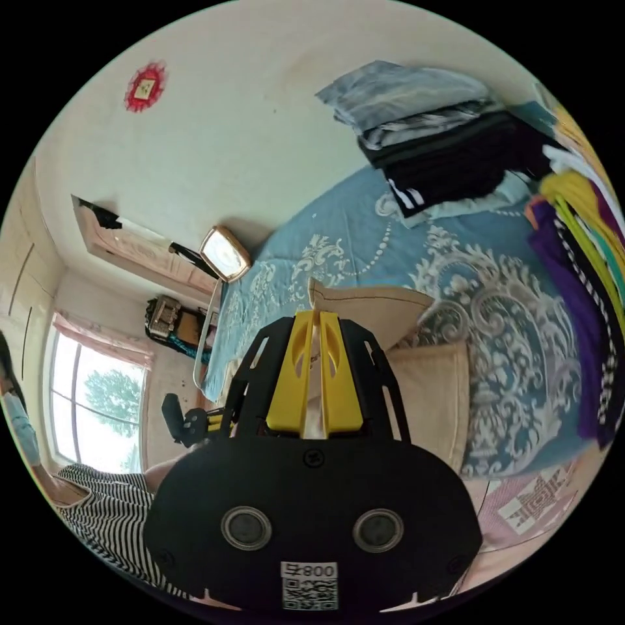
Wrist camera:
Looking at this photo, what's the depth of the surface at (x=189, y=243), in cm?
125.3 cm

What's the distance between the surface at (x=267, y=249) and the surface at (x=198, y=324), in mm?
2275 mm

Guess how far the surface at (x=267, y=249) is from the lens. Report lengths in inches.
43.7 in

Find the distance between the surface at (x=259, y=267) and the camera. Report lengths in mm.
1120 mm

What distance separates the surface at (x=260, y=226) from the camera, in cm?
109.5 cm

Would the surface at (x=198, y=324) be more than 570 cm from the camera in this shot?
nope

